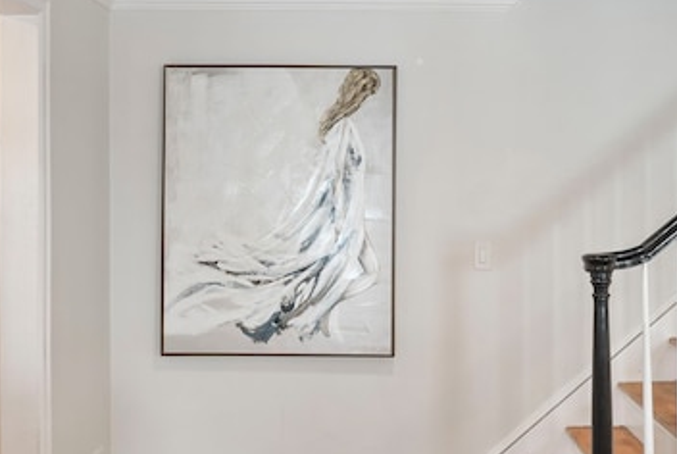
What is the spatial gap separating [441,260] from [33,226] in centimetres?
166

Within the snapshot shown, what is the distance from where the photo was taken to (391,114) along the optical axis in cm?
379

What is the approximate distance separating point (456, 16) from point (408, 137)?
562mm

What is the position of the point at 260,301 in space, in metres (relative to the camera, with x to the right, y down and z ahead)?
(-0.33, 0.32, 3.83)

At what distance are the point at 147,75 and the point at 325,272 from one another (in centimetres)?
116

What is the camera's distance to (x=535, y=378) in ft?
12.4

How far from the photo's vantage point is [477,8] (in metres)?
3.78

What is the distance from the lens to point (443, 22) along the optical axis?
12.5 ft

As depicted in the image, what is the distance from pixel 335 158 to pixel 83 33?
44.2 inches

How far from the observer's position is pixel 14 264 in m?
3.16

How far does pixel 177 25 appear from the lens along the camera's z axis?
12.8 feet

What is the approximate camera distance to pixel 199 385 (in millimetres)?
3923

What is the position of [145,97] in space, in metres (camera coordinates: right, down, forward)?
(-0.84, -0.57, 3.93)

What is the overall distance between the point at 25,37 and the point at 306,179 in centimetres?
123

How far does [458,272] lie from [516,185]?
454 millimetres

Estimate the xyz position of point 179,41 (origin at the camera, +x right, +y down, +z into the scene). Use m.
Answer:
(-0.69, -0.81, 3.91)

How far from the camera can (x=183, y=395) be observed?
3.93 m

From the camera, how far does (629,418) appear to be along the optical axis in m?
3.57
